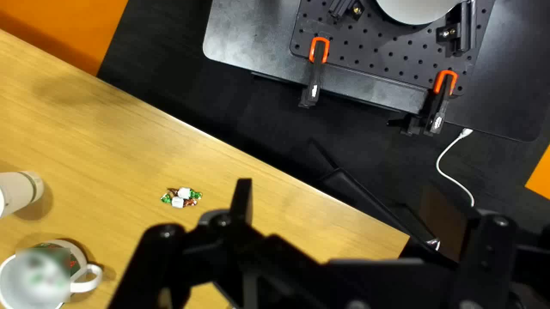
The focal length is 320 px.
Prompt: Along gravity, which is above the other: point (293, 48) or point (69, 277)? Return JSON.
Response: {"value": "point (69, 277)"}

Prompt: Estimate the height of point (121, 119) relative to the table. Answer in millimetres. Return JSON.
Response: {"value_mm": 0}

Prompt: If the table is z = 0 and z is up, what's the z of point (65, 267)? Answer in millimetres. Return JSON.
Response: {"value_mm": 84}

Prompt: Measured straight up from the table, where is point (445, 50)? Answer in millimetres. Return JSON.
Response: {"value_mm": 18}

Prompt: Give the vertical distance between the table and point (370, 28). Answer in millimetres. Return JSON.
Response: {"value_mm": 17}

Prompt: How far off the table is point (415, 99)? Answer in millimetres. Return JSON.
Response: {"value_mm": 0}

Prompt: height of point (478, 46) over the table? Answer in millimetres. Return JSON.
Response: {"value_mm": 19}

